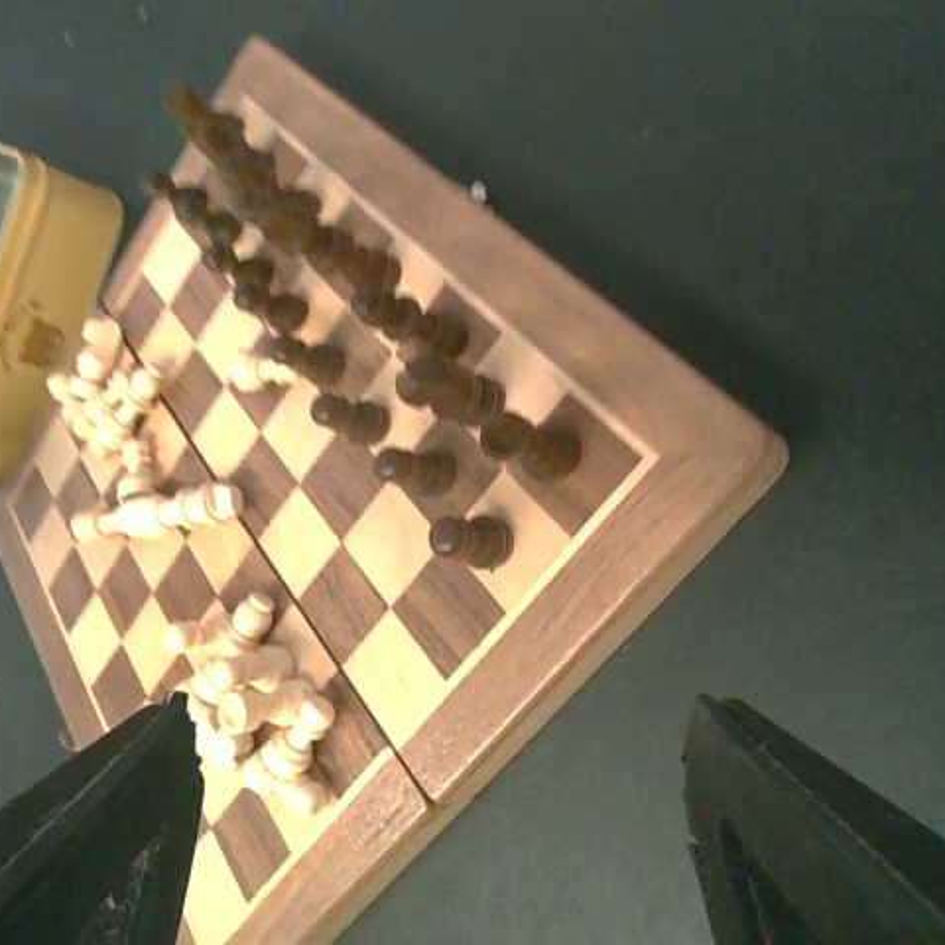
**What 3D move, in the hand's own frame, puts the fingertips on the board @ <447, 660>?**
right 0.4 cm, down 8.1 cm, forward 11.4 cm

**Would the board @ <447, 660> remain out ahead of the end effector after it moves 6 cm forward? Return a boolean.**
true

